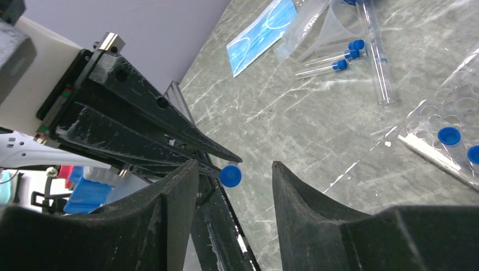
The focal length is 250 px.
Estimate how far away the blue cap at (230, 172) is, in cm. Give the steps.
Physical size ≈ 1.3 cm
Edges: (230, 165), (230, 187)
Size in pixels = 187 - 165 = 22 px
Distance from the camera = focal length * physical size / size in pixels = 250 * 1.3 / 22 = 14.8 cm
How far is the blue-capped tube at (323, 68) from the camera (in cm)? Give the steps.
Physical size ≈ 8.0 cm
Edges: (295, 74), (347, 63)
Size in pixels = sqrt((347 - 295)^2 + (74 - 63)^2) = 53 px
Distance from the camera = focal length * physical size / size in pixels = 250 * 8.0 / 53 = 37.7 cm
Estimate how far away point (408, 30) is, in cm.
29.7
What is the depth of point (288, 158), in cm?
37.9
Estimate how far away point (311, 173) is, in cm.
34.6
